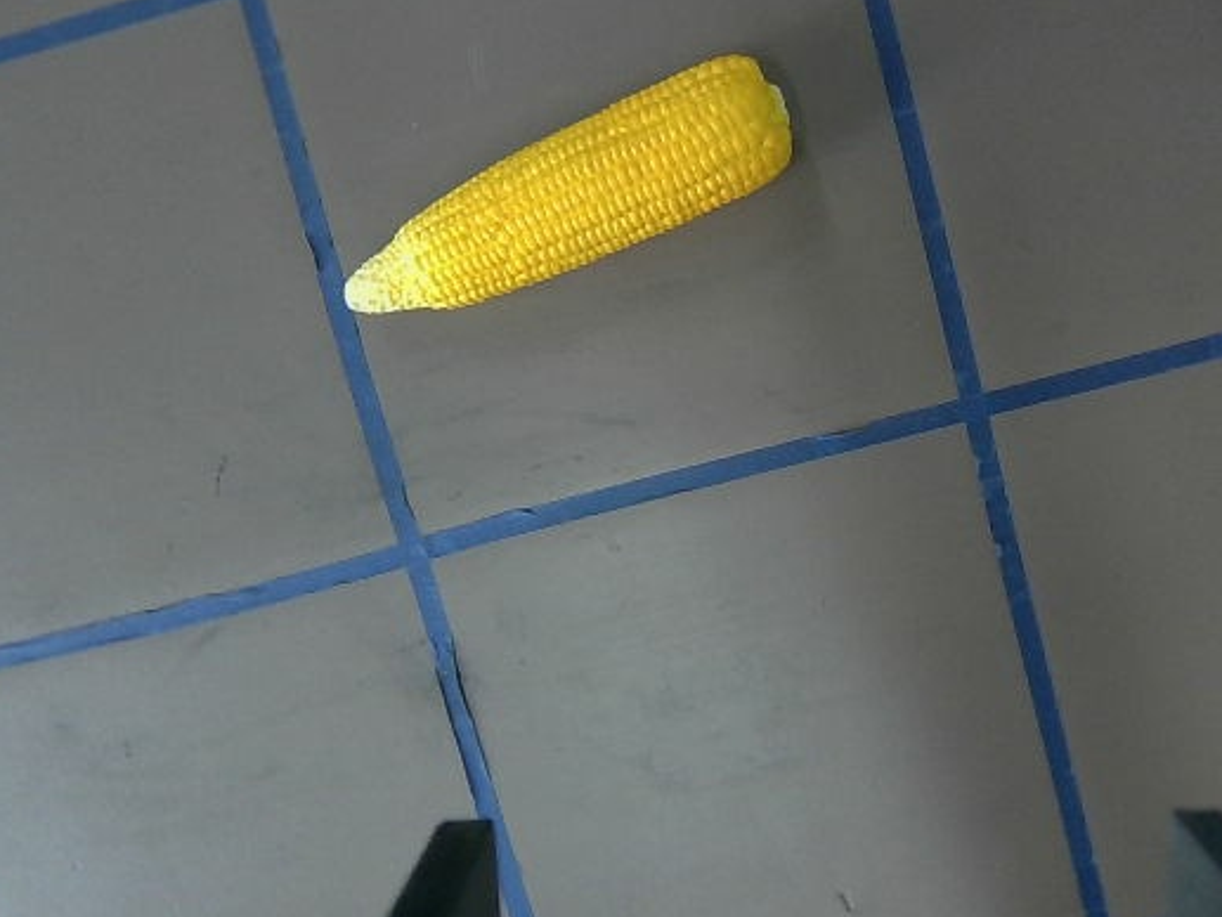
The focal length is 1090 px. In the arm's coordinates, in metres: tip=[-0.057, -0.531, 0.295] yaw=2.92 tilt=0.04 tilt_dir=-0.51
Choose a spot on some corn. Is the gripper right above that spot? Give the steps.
Corn: at (700, 138)
Where the gripper would land: (794, 521)
Gap right in the picture ≈ -0.033 m
Gap up in the picture ≈ 0.145 m
Picture right, in the arm's axes = (cos(yaw), sin(yaw)) = (cos(2.92), sin(2.92)) = (-0.976, 0.220)
Picture up, in the arm's axes = (-sin(yaw), cos(yaw)) = (-0.220, -0.976)
Move = gap right * picture right + gap up * picture up = -0.033 * (-0.976, 0.220) + 0.145 * (-0.220, -0.976) = (0.000, -0.149) m
Goal = tip + move = (-0.057, -0.531) + (0.000, -0.149) = (-0.057, -0.680) m
Distance to move = sqrt(0.000^2 + (-0.149)^2) = 0.149 m
Lined up (within 0.02 m)? 0.149 >= 0.02, so no
